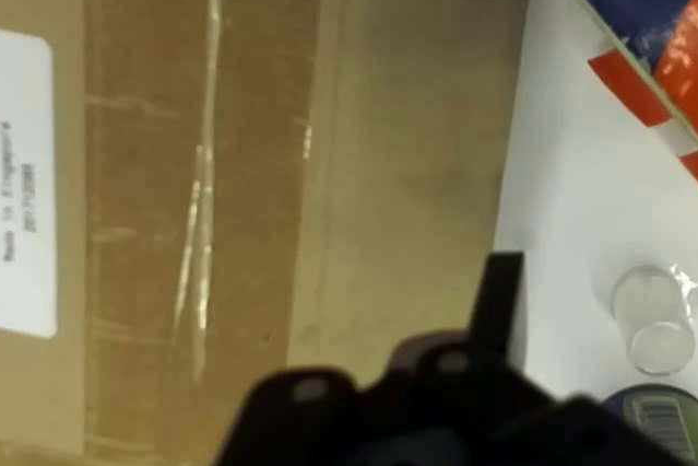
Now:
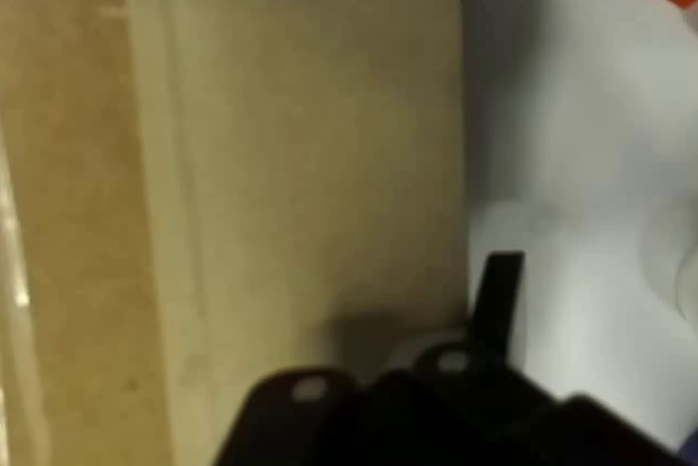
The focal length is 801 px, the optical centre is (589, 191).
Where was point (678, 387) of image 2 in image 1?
[604, 370]
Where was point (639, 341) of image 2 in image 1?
[578, 333]
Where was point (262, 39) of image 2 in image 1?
[387, 147]
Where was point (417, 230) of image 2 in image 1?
[460, 268]
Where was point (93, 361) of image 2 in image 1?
[243, 319]
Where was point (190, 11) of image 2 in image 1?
[347, 125]
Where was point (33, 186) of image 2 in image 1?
[227, 211]
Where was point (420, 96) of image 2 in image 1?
[476, 190]
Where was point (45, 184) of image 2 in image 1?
[235, 211]
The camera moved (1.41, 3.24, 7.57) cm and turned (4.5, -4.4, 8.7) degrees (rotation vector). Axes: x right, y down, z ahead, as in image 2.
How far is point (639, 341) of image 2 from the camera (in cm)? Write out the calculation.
Same point in image 1: (578, 333)
Lens distortion: small
With the camera's turn undone = (578, 333) rotated by (-4.5, 4.4, -8.7) degrees = (667, 395)
Shift in y = 395 - 341 = 54 px
Pixels from centre = 395 - 191 = 204 px
Depth = (focal length × move down - pixels from centre × move ahead) / shift = (801 × 3.24 - 204 × 7.57) / 54 = (2595.24 - 1544.28) / 54 = 1050.96 / 54 = 19.5 cm
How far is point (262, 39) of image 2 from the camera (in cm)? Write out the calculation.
Same point in image 1: (387, 147)
Lens distortion: small
With the camera's turn undone = (387, 147) rotated by (-4.5, 4.4, -8.7) degrees = (452, 236)
Shift in y = 236 - 39 = 197 px
Pixels from centre = 236 - 191 = 45 px
Depth = (focal length × move down - pixels from centre × move ahead) / shift = (801 × 3.24 - 45 × 7.57) / 197 = (2595.24 - 340.65) / 197 = 2254.59 / 197 = 11.4 cm
